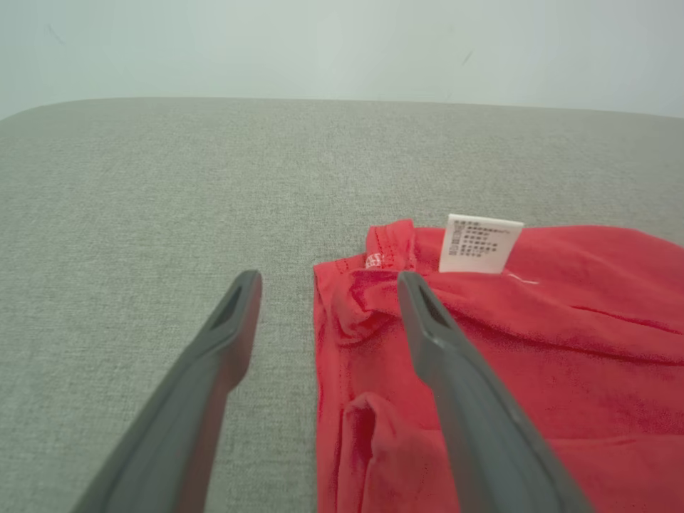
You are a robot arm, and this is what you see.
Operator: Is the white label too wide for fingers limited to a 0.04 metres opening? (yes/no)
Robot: No
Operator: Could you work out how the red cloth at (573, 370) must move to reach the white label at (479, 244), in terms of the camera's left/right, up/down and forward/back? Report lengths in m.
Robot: left 0.045, up 0.054, back 0.006
